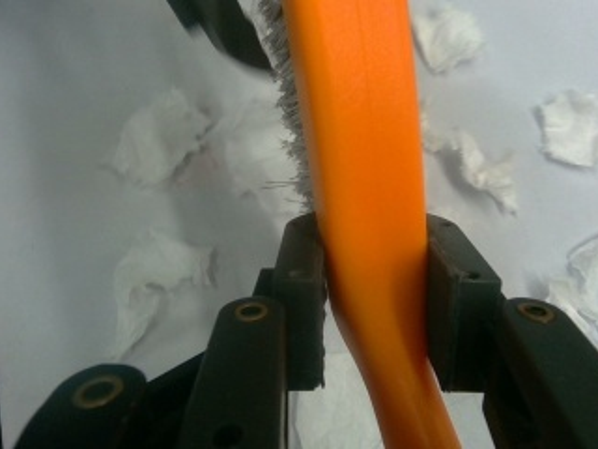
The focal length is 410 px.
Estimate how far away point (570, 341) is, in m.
0.063
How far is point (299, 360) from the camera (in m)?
0.078
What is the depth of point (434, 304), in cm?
8.4
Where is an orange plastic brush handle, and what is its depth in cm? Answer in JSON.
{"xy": [350, 43], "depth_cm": 7.6}
